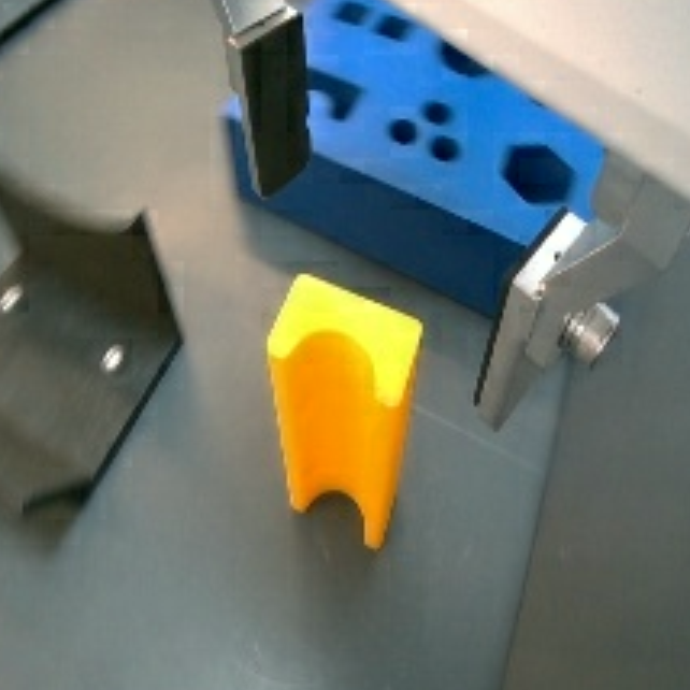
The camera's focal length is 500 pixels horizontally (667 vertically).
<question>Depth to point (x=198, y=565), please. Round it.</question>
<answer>It's about 0.24 metres away.</answer>
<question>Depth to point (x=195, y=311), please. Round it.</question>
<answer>It's about 0.31 metres away.</answer>
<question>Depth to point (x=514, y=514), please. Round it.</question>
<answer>It's about 0.25 metres away.</answer>
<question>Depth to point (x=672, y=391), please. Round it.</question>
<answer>It's about 0.22 metres away.</answer>
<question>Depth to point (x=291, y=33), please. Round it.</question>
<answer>It's about 0.12 metres away.</answer>
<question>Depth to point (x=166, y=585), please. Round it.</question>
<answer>It's about 0.23 metres away.</answer>
